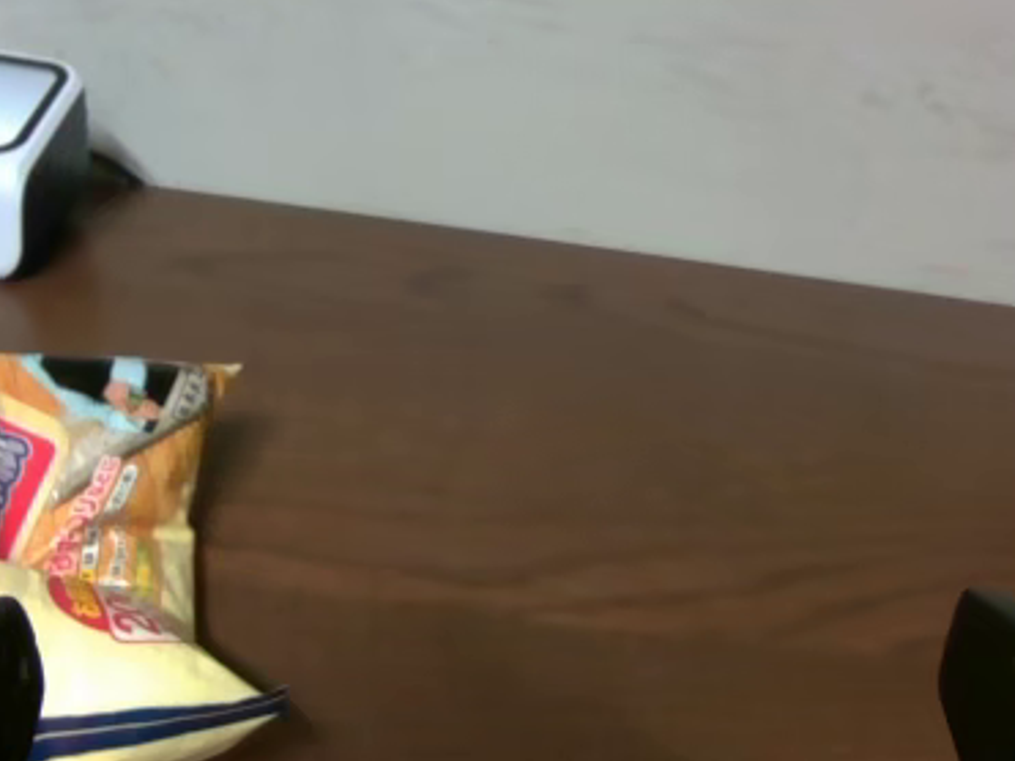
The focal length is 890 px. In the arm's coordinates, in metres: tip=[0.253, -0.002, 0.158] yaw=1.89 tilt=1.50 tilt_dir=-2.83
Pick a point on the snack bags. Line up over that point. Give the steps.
Snack bags: pixel (50, 485)
Spot straight below the gripper: below the picture
Gap right in the picture ≈ -0.124 m
Gap up in the picture ≈ 0.162 m
Picture right, in the arm's axes = (cos(yaw), sin(yaw)) = (cos(1.89), sin(1.89)) = (-0.314, 0.949)
Picture up, in the arm's axes = (-sin(yaw), cos(yaw)) = (-0.949, -0.314)
Move = gap right × picture right + gap up × picture up = -0.124 × (-0.314, 0.949) + 0.162 × (-0.949, -0.314) = (-0.115, -0.169) m
Target = tip + move = (0.253, -0.002) + (-0.115, -0.169) = (0.138, -0.171) m
Length of the move = √((-0.115)² + (-0.169)²) = 0.204 m
Lined up to begin with (within 0.02 m)? 0.204 ≥ 0.02, so no
